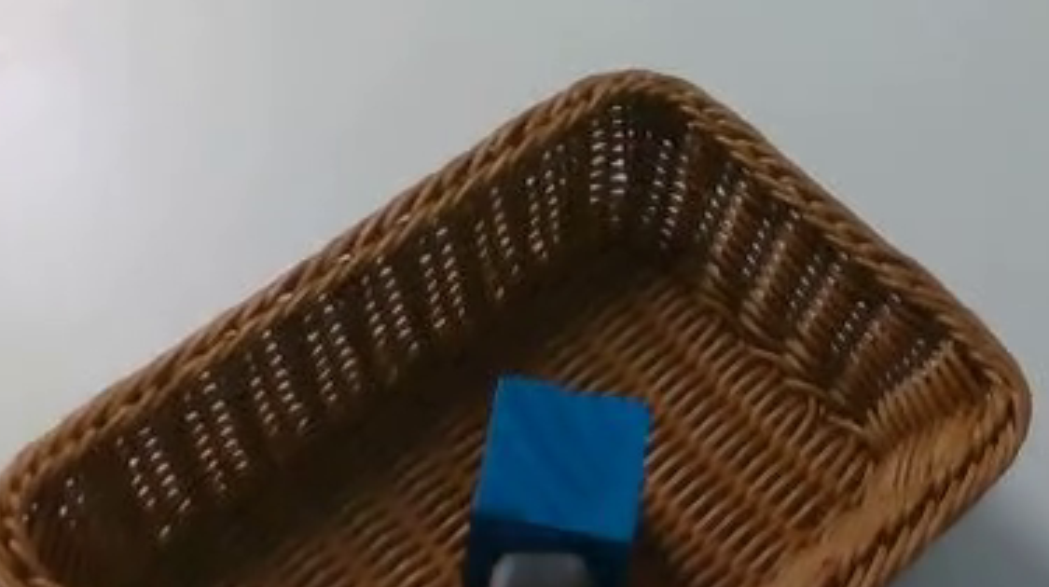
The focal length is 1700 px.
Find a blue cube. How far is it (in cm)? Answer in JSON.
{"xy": [560, 482], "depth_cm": 52.0}
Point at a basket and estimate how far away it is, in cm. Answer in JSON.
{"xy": [225, 552], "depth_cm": 55.3}
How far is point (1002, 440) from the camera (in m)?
0.548
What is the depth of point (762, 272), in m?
0.619
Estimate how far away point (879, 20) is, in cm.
75.2
